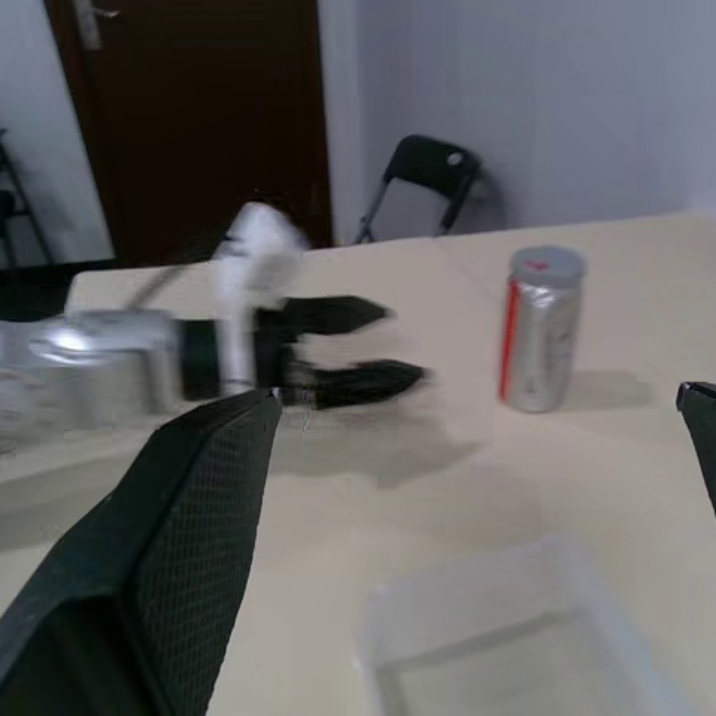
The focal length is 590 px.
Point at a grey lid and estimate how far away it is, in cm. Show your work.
Location: (557, 267)
Edge pixels: (510, 267), (583, 267)
Span in the image = 583 − 510 = 73 px
Actual span ≈ 5.0 cm
Depth = focal length × actual span ÷ span in the image = 590 × 5.0 ÷ 73 = 40.4 cm
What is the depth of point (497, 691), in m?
0.260
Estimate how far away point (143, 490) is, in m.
0.064
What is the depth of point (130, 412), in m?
0.320
